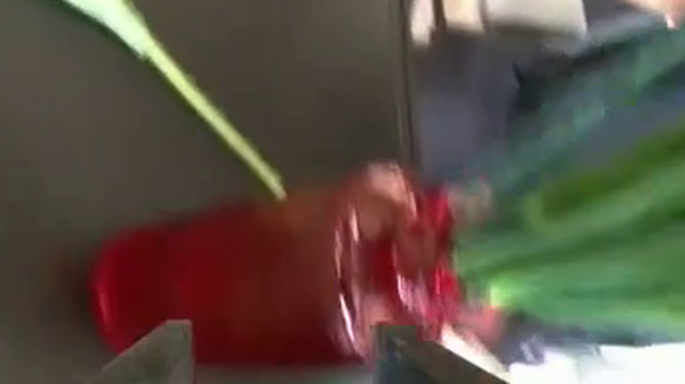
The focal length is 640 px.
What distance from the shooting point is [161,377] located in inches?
2.97

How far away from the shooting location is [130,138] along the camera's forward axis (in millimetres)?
238

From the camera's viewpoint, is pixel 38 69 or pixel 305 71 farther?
pixel 305 71

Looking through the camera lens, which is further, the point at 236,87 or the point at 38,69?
the point at 236,87

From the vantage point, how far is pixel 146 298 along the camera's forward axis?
0.626ft

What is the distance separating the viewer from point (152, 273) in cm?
19.2

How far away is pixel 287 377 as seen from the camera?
0.931ft

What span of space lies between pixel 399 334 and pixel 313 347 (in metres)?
0.065

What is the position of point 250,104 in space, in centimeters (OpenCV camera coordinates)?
(-4.2, -4.0, 29.1)

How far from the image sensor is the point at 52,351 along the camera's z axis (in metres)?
0.200

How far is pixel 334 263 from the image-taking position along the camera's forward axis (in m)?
0.155

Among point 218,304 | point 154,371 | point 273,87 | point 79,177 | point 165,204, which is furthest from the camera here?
point 273,87

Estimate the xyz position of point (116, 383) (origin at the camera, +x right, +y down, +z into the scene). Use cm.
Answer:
(-2.8, 2.4, 7.3)

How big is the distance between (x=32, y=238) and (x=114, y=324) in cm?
4.1

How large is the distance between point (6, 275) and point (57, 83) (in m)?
0.072

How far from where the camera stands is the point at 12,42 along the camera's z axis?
8.15 inches

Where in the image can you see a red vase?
(228, 287)

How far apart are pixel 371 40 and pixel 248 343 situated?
0.243m
